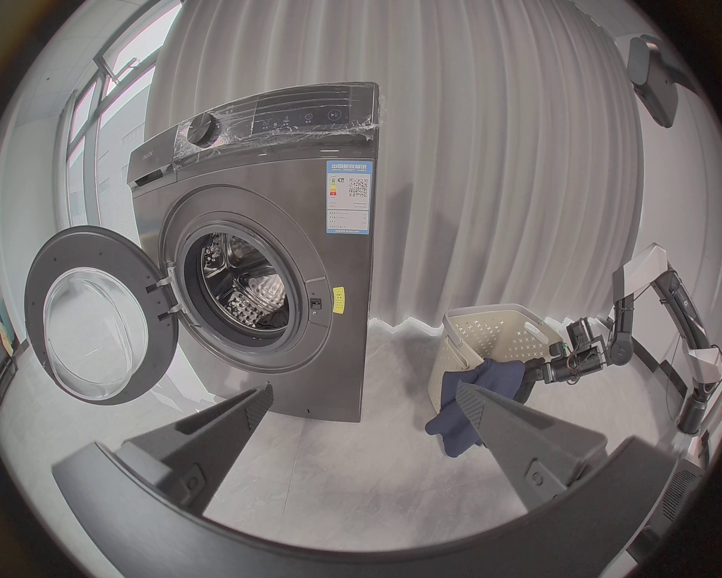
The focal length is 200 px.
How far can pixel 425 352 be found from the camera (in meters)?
0.896

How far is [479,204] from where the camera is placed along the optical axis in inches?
30.91

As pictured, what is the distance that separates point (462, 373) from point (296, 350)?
15.78 inches

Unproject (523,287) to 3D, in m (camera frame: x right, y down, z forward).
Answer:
(0.952, -0.005, 0.937)

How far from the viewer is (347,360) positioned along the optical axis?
42.2 cm

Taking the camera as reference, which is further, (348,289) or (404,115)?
(404,115)

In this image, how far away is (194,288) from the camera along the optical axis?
1.330 feet

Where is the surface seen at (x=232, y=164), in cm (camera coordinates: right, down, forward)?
(-21.1, -20.4, 25.0)

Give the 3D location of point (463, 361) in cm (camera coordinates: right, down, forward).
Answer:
(26.3, 18.9, 44.6)

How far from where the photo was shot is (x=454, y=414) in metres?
0.418

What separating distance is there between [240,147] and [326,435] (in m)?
0.763

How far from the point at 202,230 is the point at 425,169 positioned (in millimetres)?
817

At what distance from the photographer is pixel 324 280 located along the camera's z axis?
0.343 metres

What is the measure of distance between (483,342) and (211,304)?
0.942 meters

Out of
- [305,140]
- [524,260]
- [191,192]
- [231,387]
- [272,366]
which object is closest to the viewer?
[305,140]

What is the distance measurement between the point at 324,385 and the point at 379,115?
57.5cm

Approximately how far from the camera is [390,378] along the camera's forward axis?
29.79 inches

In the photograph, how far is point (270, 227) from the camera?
31.0cm

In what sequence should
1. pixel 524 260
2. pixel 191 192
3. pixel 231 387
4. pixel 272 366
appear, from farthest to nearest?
pixel 524 260, pixel 231 387, pixel 272 366, pixel 191 192

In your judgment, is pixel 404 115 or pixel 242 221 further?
pixel 404 115

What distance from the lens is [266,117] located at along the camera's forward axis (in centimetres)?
21.7

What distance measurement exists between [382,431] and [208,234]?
750 mm
